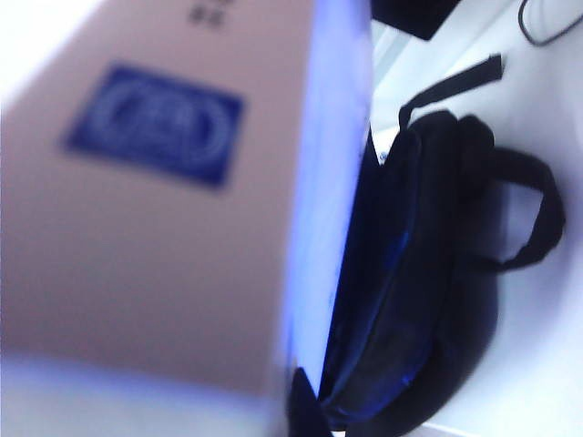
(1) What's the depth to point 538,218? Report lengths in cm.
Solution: The camera is 28.4 cm from point 538,218.
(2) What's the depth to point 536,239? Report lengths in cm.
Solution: The camera is 28.0 cm from point 536,239.
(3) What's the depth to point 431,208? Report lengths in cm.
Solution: The camera is 33.5 cm from point 431,208.
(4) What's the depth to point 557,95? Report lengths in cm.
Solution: The camera is 33.5 cm from point 557,95.
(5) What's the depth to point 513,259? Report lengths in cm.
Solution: The camera is 30.1 cm from point 513,259.
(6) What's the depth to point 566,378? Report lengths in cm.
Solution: The camera is 23.8 cm from point 566,378.
